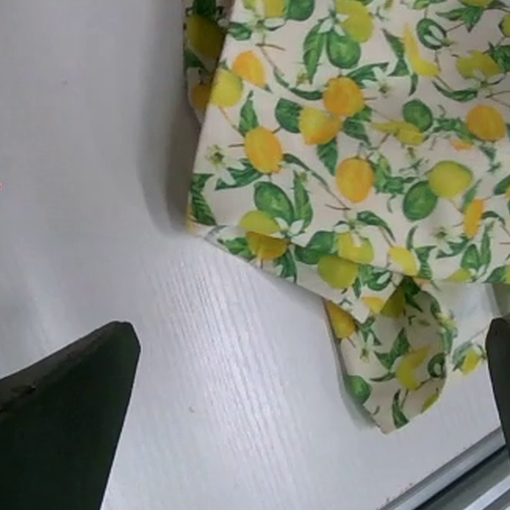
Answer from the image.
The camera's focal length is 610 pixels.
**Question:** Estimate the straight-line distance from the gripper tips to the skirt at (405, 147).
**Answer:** 190mm in a straight line.

